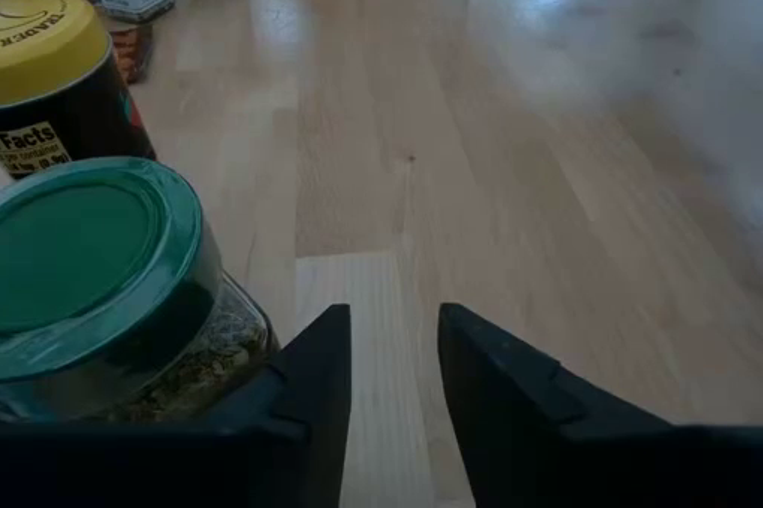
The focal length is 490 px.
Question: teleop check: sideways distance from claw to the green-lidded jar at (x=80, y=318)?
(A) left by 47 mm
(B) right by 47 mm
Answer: (A) left by 47 mm

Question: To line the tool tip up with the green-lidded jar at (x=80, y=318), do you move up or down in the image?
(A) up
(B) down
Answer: (A) up

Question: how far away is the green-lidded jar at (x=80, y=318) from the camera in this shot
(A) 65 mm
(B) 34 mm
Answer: (A) 65 mm

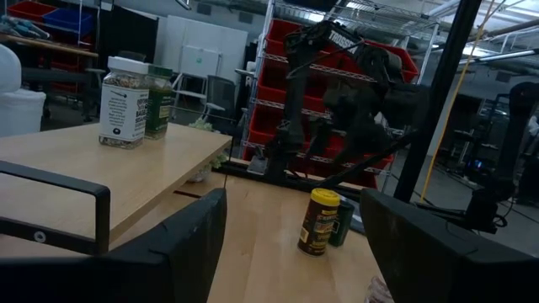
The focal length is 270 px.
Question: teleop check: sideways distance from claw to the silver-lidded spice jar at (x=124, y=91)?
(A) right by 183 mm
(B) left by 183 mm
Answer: (B) left by 183 mm

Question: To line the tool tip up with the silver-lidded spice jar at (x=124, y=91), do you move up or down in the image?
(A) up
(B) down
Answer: (A) up

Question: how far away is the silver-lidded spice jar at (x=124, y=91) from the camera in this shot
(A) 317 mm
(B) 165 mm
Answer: (A) 317 mm

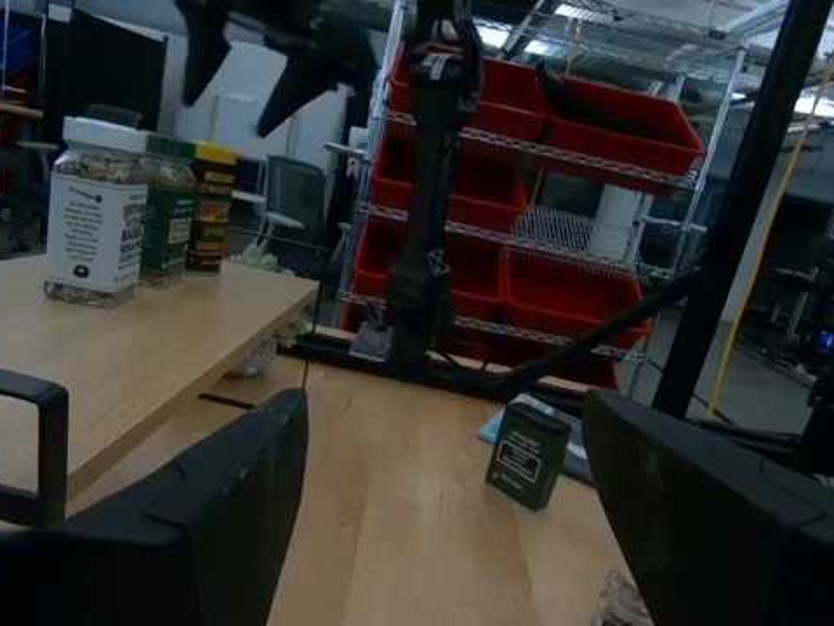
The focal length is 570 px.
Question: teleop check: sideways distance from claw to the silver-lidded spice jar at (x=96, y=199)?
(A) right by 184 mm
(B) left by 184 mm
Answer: (B) left by 184 mm

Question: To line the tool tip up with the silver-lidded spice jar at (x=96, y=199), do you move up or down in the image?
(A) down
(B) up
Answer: (B) up

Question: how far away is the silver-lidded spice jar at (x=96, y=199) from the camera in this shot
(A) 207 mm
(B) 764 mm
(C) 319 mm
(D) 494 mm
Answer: (C) 319 mm

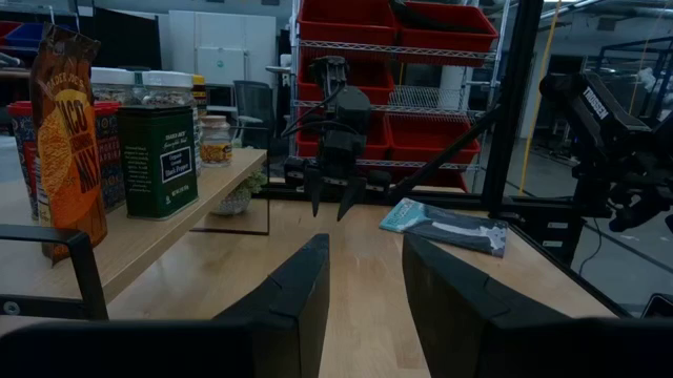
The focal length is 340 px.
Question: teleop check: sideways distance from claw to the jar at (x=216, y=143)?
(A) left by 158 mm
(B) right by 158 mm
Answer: (A) left by 158 mm

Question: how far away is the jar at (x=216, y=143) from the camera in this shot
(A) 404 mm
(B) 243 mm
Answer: (A) 404 mm

